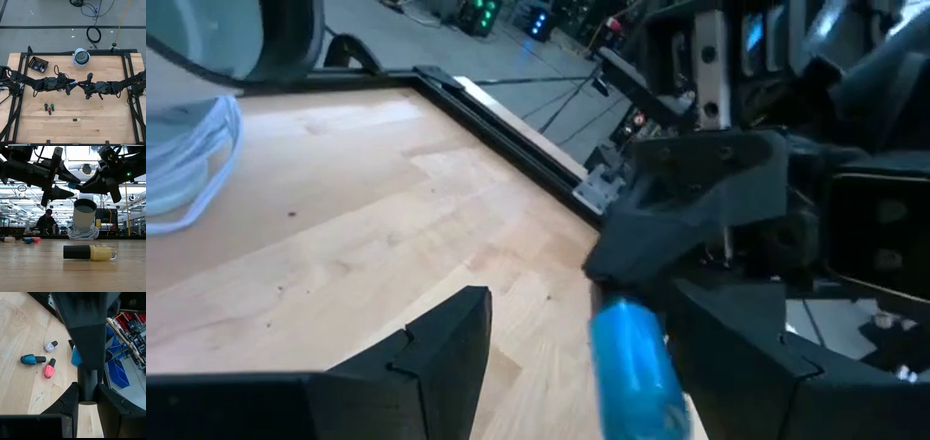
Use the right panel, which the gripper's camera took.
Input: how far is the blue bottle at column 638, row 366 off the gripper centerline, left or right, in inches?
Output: 0.4 inches right, approximately.
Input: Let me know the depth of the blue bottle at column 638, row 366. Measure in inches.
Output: Roughly 3.1 inches.
